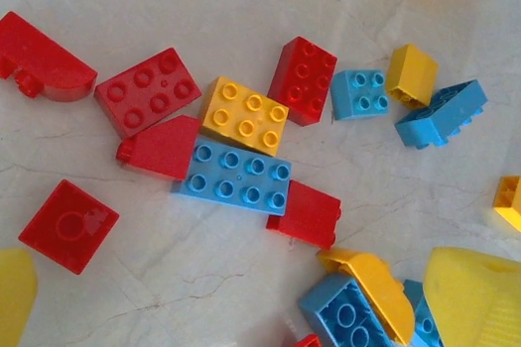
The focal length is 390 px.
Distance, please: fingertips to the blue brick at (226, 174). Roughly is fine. 122 mm
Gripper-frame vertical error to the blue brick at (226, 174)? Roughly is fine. down 48 mm
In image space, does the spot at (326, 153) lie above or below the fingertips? above
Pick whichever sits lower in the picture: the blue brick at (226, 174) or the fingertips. the fingertips
